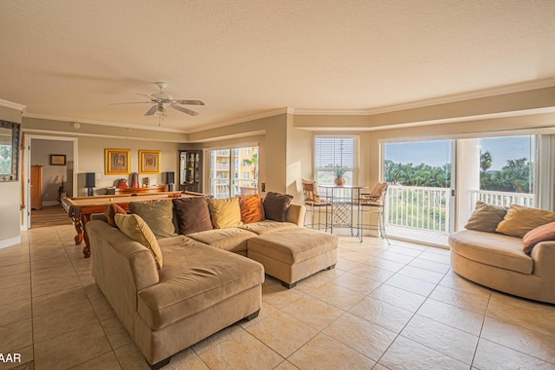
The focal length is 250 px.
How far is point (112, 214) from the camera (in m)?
2.791
